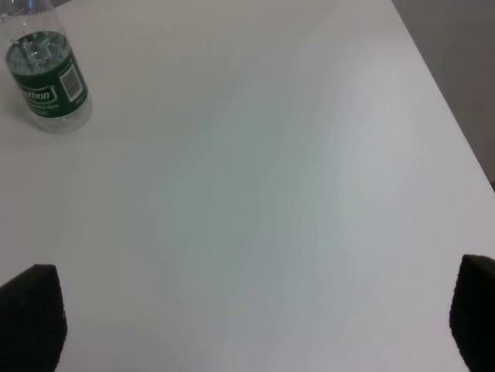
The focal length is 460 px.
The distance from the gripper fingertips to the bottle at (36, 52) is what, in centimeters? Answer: 36 cm
